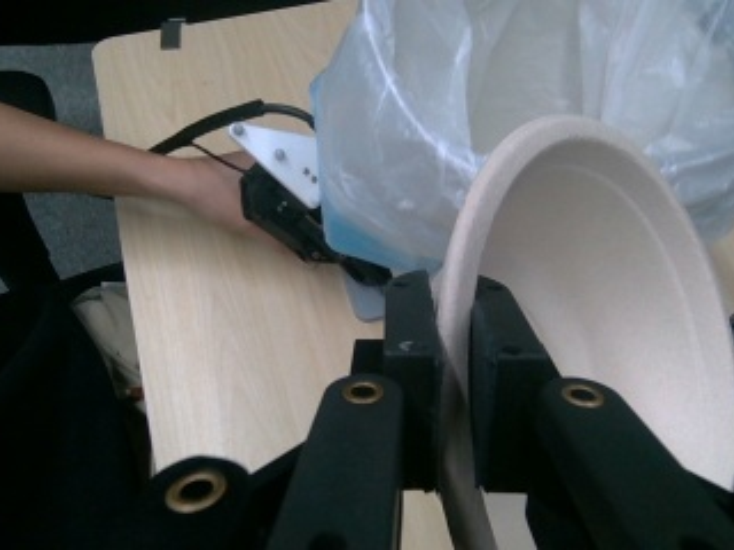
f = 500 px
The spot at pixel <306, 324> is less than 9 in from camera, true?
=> no
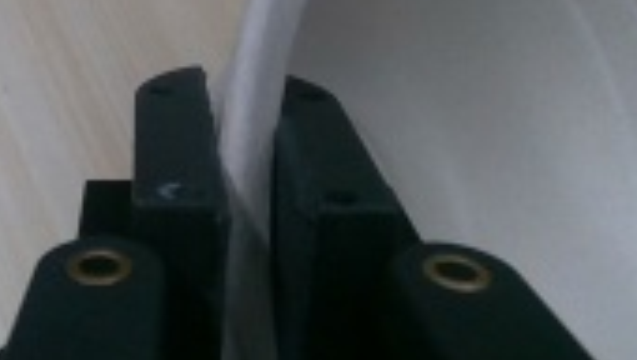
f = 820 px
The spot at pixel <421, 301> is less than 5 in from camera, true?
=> yes
